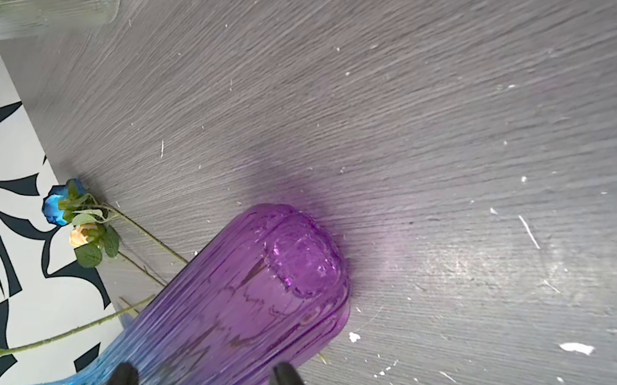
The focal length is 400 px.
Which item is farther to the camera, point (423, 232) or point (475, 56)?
point (423, 232)

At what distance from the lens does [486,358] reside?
10.59 inches

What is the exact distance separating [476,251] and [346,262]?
8.7 centimetres

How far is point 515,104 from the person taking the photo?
0.202 metres

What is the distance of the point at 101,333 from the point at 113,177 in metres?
0.427

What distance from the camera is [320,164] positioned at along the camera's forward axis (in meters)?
0.282

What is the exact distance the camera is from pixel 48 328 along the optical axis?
70.5 centimetres

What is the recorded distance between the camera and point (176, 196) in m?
0.418

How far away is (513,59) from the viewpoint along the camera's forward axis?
195 mm

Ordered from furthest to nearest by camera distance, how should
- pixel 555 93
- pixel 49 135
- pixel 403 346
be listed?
pixel 49 135, pixel 403 346, pixel 555 93

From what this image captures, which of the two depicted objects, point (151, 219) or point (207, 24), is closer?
point (207, 24)

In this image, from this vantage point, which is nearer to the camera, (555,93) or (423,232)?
(555,93)

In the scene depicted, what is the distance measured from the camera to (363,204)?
27.4cm

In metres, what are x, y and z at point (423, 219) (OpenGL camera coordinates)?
(0.061, -0.013, -0.254)

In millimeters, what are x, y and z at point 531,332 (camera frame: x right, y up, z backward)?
(107, -65, -246)

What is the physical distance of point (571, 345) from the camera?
0.237m

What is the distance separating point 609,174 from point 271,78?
176 mm

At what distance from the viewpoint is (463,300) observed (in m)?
0.261

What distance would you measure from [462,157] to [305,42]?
10.6 cm

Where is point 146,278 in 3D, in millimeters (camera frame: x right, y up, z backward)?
(-242, -120, -569)

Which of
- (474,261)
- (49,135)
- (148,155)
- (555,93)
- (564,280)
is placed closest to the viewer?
(555,93)

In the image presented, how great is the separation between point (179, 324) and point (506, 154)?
0.188 meters

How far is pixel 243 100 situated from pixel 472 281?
7.08 inches
